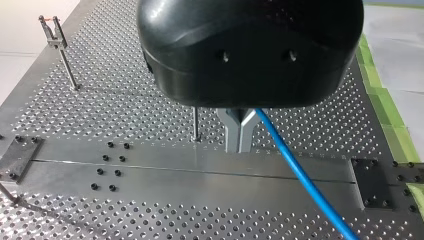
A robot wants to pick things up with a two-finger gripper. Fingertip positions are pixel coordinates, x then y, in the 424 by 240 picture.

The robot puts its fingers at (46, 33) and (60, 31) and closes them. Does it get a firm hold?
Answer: No

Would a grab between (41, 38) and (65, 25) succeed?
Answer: Yes

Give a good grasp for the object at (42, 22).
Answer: [[33, 33], [72, 30]]

